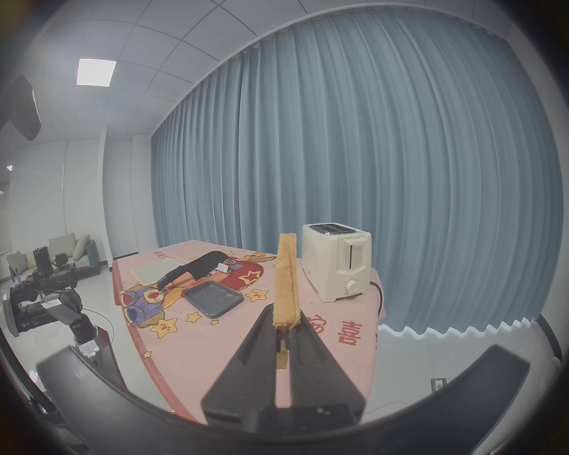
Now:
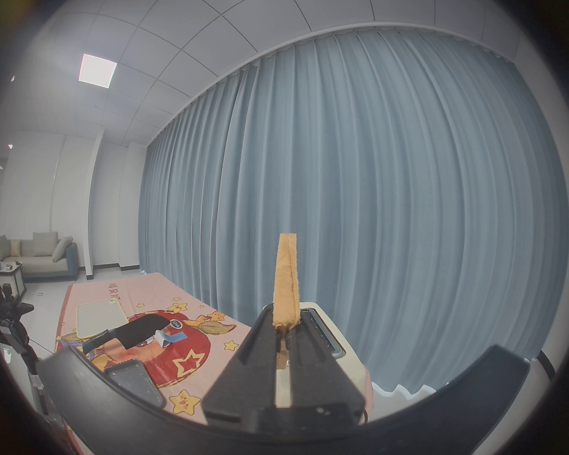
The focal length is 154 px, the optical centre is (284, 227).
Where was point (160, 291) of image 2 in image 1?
[204, 248]
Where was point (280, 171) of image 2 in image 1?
[292, 143]
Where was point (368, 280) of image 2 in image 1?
[372, 227]
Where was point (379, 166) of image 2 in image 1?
[375, 134]
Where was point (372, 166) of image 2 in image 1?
[369, 134]
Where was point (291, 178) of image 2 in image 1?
[303, 148]
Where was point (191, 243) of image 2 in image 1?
[213, 217]
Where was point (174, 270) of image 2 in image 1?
hidden
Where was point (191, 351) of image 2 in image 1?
[250, 271]
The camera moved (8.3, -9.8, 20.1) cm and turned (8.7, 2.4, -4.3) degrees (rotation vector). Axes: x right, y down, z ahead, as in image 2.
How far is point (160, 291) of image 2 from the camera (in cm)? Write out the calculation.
Match in image 1: (204, 248)
Lens distortion: too large to triangulate
Estimated depth ≈ 58.4 cm
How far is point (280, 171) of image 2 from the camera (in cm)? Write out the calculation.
Match in image 1: (292, 143)
Lens distortion: too large to triangulate
Estimated depth ≈ 96.4 cm
